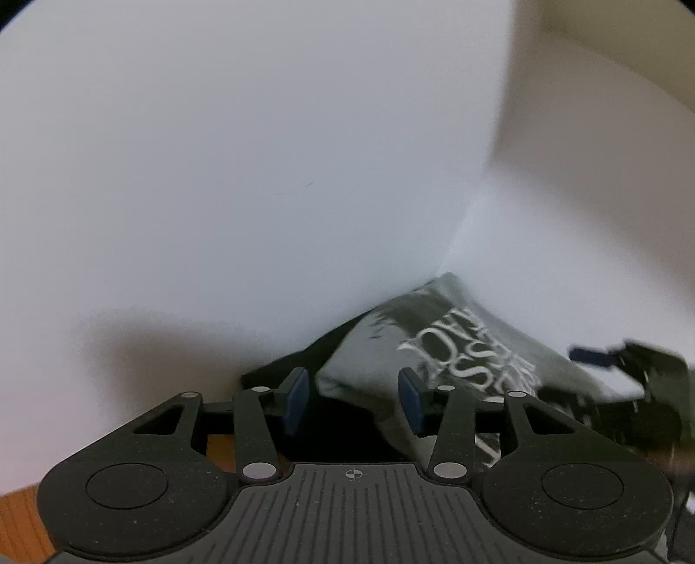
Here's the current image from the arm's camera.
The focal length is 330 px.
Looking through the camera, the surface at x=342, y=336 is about 25.4 cm away.
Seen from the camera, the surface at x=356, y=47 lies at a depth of 11.7 cm.
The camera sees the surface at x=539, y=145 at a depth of 31.9 cm.
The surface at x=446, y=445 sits 7.3 cm from the camera.
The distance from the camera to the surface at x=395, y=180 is 21.1 cm.
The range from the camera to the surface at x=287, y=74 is 10.3 cm.
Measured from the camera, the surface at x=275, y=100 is 10.7 cm away.
